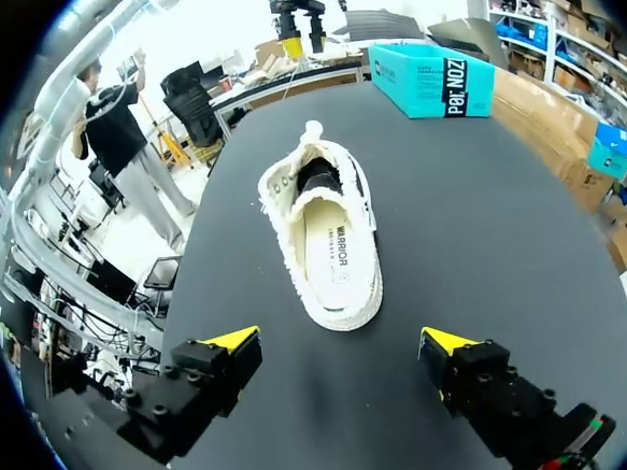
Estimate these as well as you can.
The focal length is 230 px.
Query: Find the depth of the surface at <355, 301>.
1: 3.7 inches
2: 22.3 inches
3: 12.3 inches
4: 6.7 inches
Result: 4: 6.7 inches
Query: Find the depth of the pale insole seen at <331, 257>.
1: 5.2 inches
2: 8.4 inches
Result: 2: 8.4 inches
Query: Find the depth of the surface at <266, 329>.
1: 2.7 inches
2: 8.7 inches
3: 4.8 inches
Result: 2: 8.7 inches
Query: Find the depth of the surface at <369, 340>.
1: 12.0 inches
2: 7.4 inches
Result: 2: 7.4 inches
Query: Find the depth of the surface at <282, 175>.
1: 18.1 inches
2: 8.5 inches
Result: 2: 8.5 inches
Query: Find the depth of the surface at <253, 225>.
1: 19.5 inches
2: 8.1 inches
3: 30.2 inches
4: 12.6 inches
Result: 4: 12.6 inches
Query: How far does the camera sit from the surface at <183, 259>?
1: 2.2 inches
2: 7.1 inches
3: 3.9 inches
4: 12.7 inches
Result: 4: 12.7 inches
Query: How far away from the viewer does the surface at <415, 170> sit?
1: 12.0 inches
2: 6.4 inches
Result: 1: 12.0 inches
